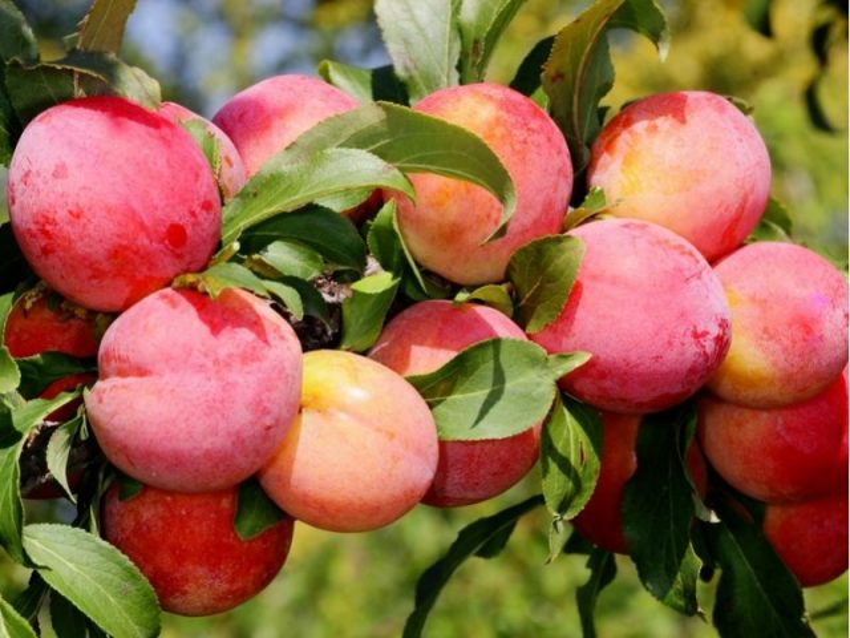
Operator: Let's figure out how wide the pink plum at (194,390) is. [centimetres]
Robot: 5.0 centimetres
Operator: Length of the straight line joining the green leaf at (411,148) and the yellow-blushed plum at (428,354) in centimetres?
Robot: 5.4 centimetres
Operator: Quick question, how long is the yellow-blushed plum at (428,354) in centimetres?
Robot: 5.2 centimetres
